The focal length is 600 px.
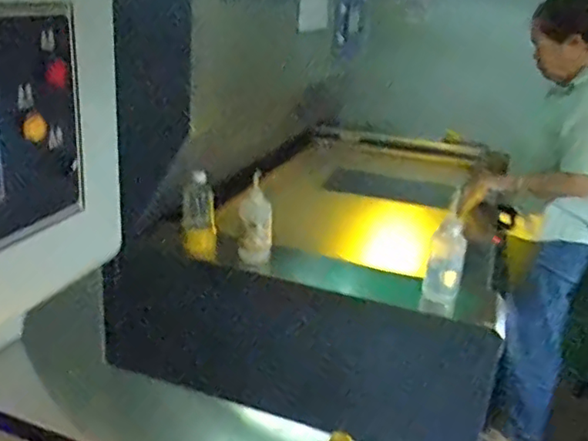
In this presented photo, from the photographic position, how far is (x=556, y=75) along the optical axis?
250.6 cm

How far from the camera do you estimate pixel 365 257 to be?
8.879 feet

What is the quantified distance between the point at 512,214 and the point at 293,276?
105.6 cm

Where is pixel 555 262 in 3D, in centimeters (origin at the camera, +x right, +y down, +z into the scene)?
(90.5, 14.6, 214.3)

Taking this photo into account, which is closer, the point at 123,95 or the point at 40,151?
the point at 40,151

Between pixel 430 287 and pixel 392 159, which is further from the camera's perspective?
pixel 392 159

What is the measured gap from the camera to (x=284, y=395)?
5.062 ft

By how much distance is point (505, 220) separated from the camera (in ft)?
7.03

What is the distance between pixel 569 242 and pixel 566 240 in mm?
15

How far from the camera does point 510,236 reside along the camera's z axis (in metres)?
2.16

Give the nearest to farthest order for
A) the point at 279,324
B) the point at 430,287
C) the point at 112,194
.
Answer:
the point at 112,194
the point at 430,287
the point at 279,324

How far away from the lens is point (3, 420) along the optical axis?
0.83 m

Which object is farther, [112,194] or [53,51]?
[112,194]

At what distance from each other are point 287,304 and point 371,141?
154.4cm

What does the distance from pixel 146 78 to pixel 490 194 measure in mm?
1315

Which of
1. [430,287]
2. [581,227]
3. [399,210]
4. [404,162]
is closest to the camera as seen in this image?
[430,287]

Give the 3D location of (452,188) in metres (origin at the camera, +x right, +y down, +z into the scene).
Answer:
(0.704, -0.142, 2.716)

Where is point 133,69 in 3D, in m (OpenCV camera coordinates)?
(-0.376, -0.353, 1.384)

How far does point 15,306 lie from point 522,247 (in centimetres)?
174.3

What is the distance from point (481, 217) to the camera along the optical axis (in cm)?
222.3

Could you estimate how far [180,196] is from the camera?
1.45 meters

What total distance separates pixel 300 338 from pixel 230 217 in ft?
1.12

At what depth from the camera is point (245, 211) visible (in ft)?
4.43
